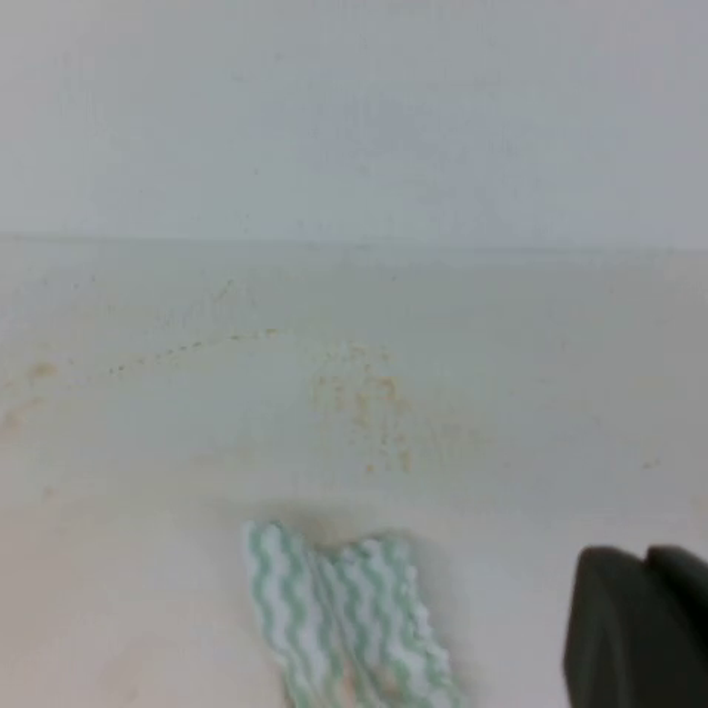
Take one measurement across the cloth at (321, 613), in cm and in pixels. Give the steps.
Real size ≈ 8.2 cm
Opposite edges: (256, 613), (430, 613)
Size in the image = 430 − 256 = 174 px
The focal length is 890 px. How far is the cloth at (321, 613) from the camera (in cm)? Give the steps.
Distance from the camera = focal length × real size ÷ size in the image = 890 × 8.2 ÷ 174 = 41.9 cm
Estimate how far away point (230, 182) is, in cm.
59.4
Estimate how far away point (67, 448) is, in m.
0.530
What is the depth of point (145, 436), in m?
0.531
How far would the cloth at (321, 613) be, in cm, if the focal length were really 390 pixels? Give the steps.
Distance from the camera = focal length × real size ÷ size in the image = 390 × 8.2 ÷ 174 = 18.4 cm
